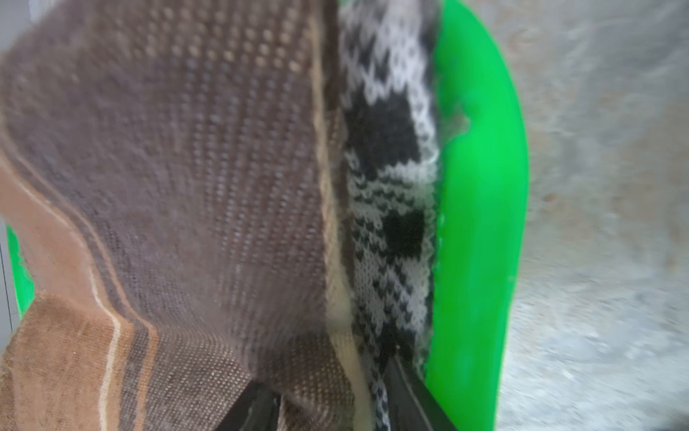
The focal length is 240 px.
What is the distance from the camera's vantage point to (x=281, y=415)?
0.288 ft

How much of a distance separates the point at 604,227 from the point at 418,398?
0.130m

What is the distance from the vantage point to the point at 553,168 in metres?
0.127

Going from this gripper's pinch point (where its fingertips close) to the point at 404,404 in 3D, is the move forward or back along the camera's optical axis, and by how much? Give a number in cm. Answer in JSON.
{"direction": "back", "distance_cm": 2.2}

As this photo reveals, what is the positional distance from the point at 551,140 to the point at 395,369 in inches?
5.28

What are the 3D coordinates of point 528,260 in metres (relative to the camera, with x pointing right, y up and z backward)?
(0.107, -0.020, -0.135)

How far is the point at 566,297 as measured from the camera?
0.424 ft

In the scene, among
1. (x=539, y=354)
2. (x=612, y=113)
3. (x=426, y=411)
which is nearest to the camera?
(x=426, y=411)

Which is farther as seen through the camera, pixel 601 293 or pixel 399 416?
pixel 601 293

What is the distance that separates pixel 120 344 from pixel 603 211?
257 mm

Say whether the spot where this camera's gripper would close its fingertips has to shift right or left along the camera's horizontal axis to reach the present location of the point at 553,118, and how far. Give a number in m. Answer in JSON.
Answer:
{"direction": "right", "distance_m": 0.112}

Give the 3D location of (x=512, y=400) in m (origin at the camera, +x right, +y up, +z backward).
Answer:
(0.105, -0.100, -0.144)

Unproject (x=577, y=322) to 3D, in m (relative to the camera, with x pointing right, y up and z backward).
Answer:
(0.128, -0.050, -0.128)

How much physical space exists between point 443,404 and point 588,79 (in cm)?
16.1

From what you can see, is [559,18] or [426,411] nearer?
[426,411]

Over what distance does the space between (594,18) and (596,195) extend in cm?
7.9

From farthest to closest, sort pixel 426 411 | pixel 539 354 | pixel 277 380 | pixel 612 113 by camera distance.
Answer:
pixel 539 354 → pixel 612 113 → pixel 277 380 → pixel 426 411

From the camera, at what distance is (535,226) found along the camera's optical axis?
132 mm

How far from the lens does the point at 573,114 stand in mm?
122

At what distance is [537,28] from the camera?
0.124 meters

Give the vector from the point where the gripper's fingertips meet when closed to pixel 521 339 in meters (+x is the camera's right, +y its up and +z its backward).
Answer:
(0.106, -0.013, -0.045)

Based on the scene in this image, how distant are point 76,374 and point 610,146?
0.296m

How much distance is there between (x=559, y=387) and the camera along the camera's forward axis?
0.440ft

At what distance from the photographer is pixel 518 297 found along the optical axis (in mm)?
138

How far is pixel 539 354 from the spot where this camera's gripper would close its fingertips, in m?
0.123

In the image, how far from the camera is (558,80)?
123 mm
